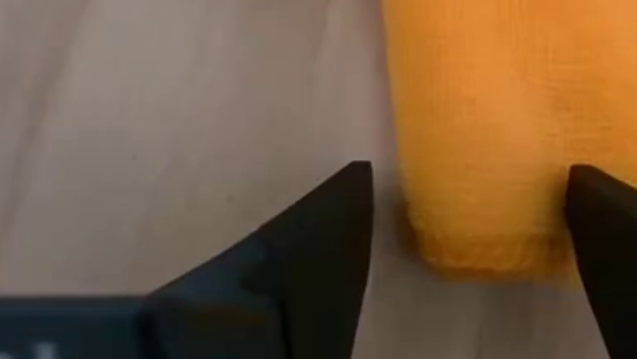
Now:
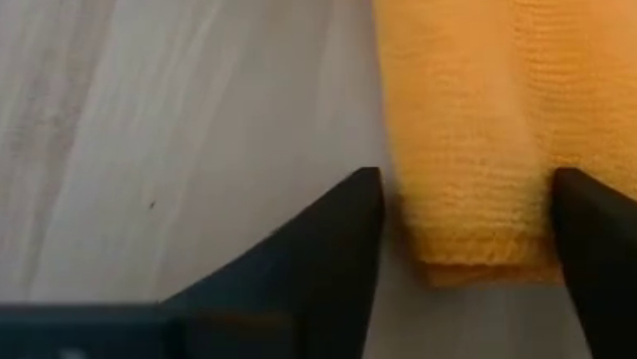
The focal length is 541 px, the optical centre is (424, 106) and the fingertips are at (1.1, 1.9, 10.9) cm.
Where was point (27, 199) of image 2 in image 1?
[3, 151]
